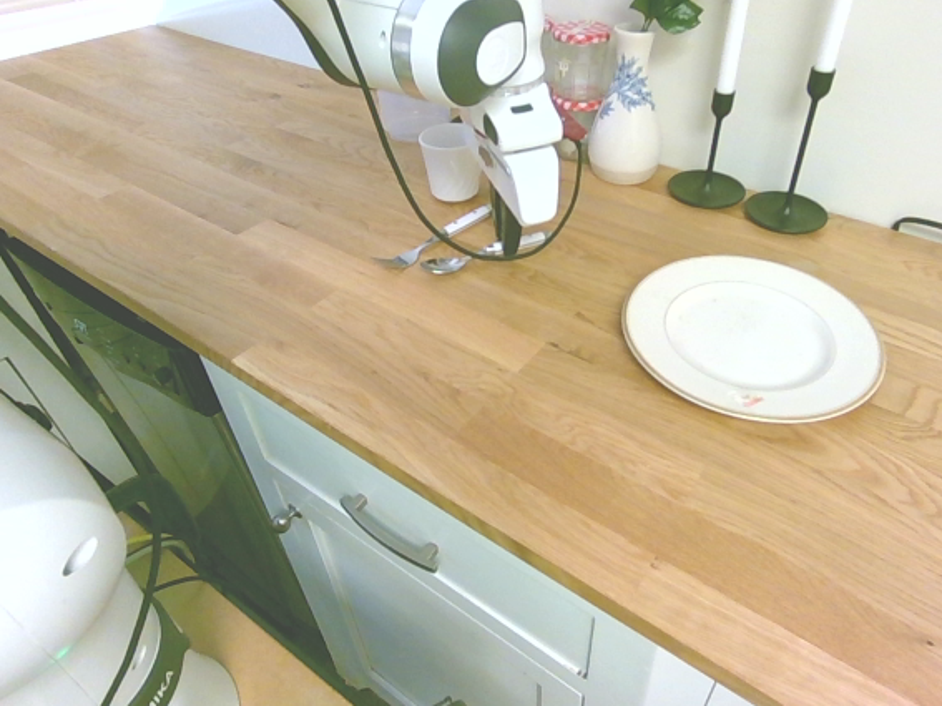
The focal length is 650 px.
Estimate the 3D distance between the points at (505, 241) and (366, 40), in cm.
28.6
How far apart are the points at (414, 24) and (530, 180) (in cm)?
17.4
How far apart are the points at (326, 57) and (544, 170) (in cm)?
21.4
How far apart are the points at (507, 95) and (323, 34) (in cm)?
16.9
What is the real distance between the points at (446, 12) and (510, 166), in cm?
15.3
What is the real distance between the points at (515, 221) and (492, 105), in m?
0.156
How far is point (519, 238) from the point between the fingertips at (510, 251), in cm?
3.0
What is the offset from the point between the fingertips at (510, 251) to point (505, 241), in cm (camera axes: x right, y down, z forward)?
-0.5, -0.9, -2.9
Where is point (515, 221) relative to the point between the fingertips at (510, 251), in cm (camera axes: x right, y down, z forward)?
0.7, -3.0, -4.8
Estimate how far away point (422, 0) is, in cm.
50.7
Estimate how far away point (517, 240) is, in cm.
76.1
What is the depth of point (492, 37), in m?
0.516
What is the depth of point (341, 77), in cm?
57.7
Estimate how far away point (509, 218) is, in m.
0.730
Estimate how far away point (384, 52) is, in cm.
52.5
